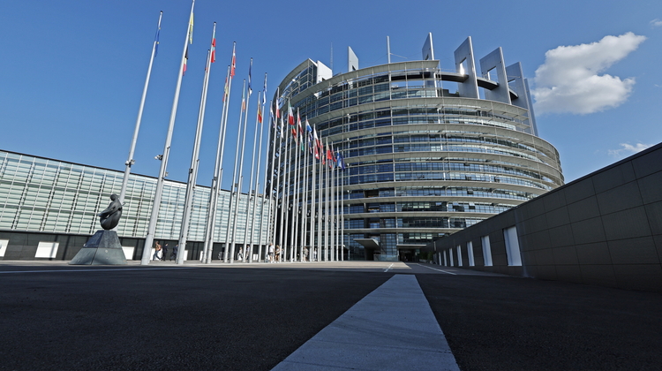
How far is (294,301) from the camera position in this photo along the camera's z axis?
4219 mm

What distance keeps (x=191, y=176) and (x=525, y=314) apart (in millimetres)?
17827

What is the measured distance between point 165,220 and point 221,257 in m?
8.32

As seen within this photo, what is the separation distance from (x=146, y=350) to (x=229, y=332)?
0.66 meters

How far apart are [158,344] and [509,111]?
72959mm

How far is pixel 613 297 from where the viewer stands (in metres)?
5.98

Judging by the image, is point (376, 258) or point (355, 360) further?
point (376, 258)

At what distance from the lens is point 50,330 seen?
2.25 meters

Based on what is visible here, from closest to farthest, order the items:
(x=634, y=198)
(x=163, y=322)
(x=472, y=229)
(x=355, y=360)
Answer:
(x=355, y=360) → (x=163, y=322) → (x=634, y=198) → (x=472, y=229)

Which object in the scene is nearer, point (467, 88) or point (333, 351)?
point (333, 351)

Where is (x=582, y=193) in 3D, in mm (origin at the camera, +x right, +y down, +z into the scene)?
(7797, 260, 9250)

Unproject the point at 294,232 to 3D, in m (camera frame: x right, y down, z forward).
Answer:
(-4.72, 6.08, 38.38)

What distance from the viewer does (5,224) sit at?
2742cm

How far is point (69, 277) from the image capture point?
627 cm

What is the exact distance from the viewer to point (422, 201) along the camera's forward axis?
178ft

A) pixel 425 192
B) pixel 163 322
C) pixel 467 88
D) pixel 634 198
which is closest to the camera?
pixel 163 322

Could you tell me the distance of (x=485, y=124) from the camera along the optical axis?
6072cm

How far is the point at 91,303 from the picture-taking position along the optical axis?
3.46 meters

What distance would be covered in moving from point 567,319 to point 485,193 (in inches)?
2250

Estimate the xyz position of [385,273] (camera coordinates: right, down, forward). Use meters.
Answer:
(2.30, 3.72, 12.60)

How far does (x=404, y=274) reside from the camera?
40.4 ft

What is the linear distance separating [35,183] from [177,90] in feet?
78.4
